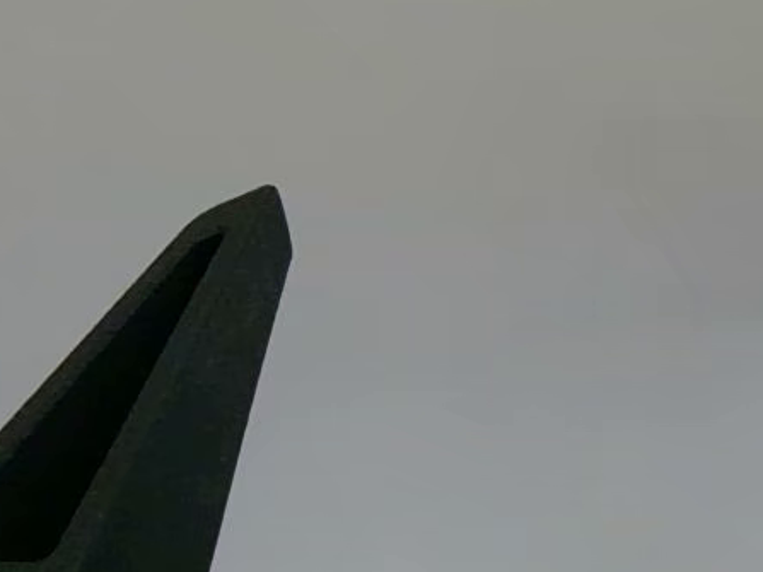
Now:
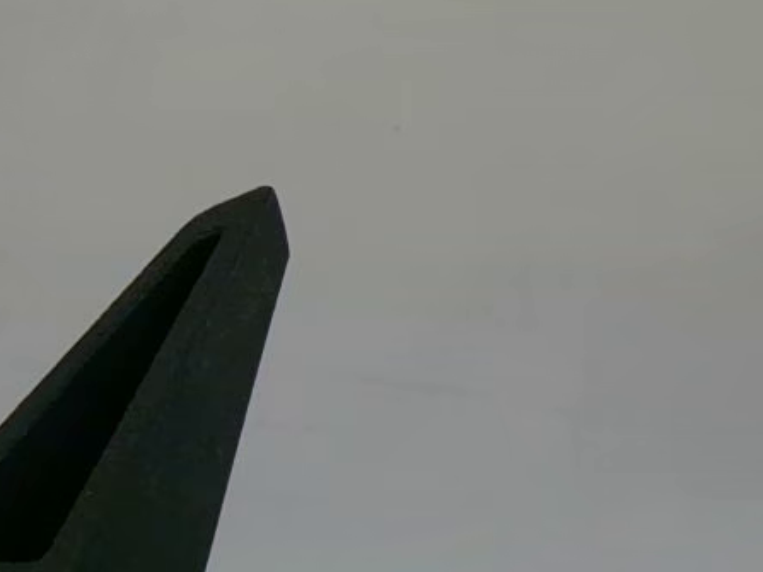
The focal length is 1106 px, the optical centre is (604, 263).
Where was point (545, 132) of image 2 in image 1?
[420, 6]
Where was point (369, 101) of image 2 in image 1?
out of view
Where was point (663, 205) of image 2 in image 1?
[529, 79]
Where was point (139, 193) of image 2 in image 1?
[29, 63]
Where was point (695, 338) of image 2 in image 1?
[554, 203]
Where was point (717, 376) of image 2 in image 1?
[573, 237]
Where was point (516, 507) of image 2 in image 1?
[396, 353]
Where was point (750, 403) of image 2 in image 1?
[600, 261]
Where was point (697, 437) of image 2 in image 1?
[553, 291]
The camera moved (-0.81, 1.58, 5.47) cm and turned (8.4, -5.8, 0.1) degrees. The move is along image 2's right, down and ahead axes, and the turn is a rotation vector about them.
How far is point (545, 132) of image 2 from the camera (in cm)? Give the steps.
In image 1: (420, 6)
Lens distortion: small
Corrected for the turn = (420, 6) rotated by (-8.4, 5.8, -0.1) degrees = (536, 175)
Parallax in y = 175 - 132 = 43 px
Pixels from centre = 175 - 263 = -88 px
Depth = (focal length * move down - pixels from centre * move ahead) / parallax = (1106 * 1.58 - (-88) * 5.47) / 43 = (1747.48 - (-481.36)) / 43 = 2228.84 / 43 = 51.8 cm
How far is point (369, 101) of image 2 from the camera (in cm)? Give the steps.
In image 1: out of view, so can't triangulate
Estimated depth: about 54.0 cm
